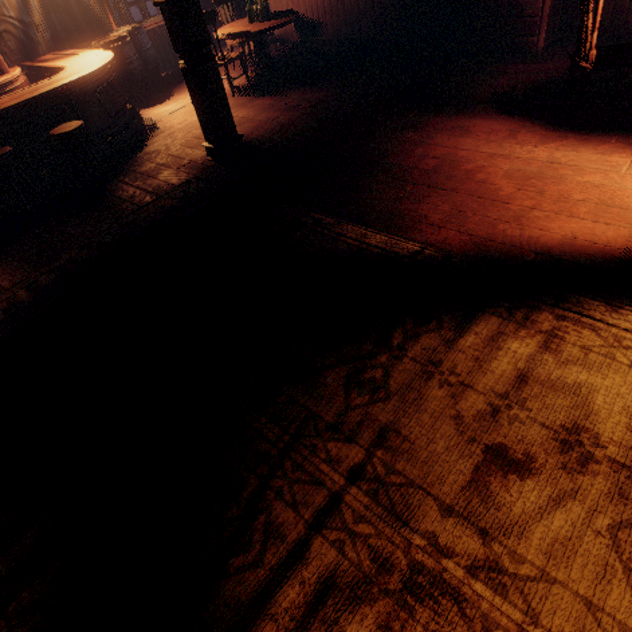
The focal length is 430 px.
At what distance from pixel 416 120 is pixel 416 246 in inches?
93.1

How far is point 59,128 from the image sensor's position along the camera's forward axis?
4.65 m

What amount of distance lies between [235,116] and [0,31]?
4.45 metres

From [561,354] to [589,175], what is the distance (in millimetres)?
1975

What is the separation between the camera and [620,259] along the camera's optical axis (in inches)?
111

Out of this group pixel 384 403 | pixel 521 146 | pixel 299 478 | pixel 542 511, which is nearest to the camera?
pixel 542 511

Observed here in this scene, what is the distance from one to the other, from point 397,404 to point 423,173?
8.15 ft

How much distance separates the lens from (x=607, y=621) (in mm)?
1613

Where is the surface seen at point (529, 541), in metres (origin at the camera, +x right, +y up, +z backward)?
(0.83, -0.87, -1.81)

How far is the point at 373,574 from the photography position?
180 cm

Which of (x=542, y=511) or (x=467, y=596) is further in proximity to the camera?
(x=542, y=511)

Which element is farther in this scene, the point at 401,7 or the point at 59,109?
the point at 401,7

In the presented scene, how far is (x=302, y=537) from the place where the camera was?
6.32ft

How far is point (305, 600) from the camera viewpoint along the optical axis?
1.77 meters

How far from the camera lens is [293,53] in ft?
25.8

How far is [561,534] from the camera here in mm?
1806

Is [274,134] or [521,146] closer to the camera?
[521,146]

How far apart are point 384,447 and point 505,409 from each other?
0.62 metres

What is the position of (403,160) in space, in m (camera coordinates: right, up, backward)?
(0.85, 1.55, -4.18)

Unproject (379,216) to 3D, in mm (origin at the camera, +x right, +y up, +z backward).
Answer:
(518, 843, -3575)

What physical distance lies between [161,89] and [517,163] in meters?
6.79

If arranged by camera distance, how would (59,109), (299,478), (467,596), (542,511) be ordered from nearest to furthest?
(467,596) → (542,511) → (299,478) → (59,109)

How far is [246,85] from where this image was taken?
6.91m
